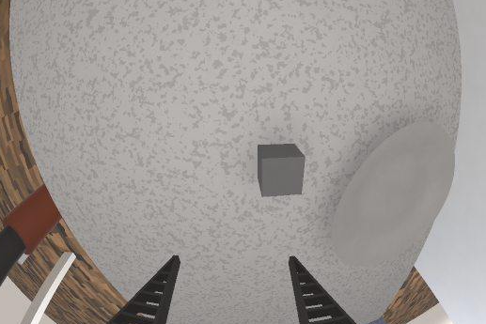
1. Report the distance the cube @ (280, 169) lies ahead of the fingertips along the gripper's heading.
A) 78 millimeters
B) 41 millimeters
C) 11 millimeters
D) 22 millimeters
B
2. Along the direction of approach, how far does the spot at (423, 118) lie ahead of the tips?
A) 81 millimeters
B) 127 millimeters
A
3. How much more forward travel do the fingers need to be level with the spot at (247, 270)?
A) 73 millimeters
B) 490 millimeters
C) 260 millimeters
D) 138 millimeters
A
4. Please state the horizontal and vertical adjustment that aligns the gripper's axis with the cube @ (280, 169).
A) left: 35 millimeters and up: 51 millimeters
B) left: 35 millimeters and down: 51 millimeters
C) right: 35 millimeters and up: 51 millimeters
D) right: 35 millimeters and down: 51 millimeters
C
